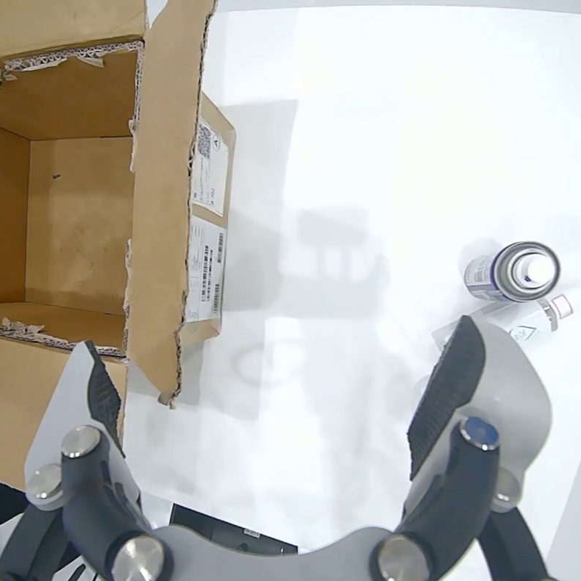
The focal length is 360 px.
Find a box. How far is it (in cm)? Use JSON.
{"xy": [20, 7], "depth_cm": 26.5}
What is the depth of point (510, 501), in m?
0.076
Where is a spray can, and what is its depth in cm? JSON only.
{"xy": [520, 272], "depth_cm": 24.4}
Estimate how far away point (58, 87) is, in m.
0.317
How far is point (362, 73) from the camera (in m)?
0.357
